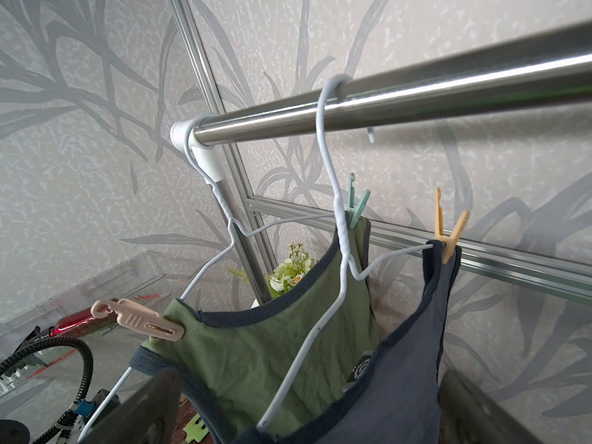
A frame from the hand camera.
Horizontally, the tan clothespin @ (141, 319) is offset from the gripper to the left.
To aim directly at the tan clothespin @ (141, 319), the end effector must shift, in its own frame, down.
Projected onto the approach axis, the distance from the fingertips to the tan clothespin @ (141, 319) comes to 101 millimeters.
